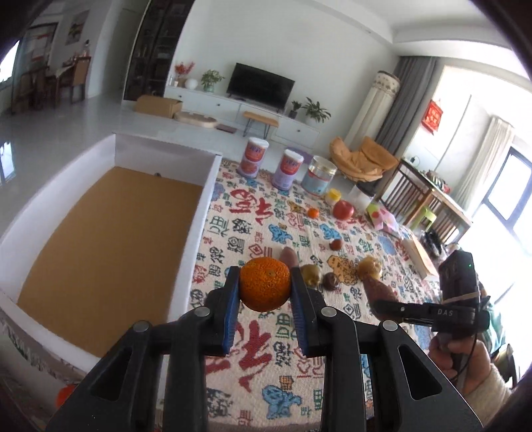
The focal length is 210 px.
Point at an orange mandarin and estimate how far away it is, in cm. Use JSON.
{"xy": [265, 288], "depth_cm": 10.5}
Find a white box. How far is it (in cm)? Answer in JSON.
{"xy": [199, 233], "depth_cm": 27.3}
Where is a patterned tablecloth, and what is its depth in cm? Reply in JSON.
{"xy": [253, 336], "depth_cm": 28.4}
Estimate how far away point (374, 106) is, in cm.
230.2
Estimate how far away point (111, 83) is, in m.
2.408
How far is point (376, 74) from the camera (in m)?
2.200
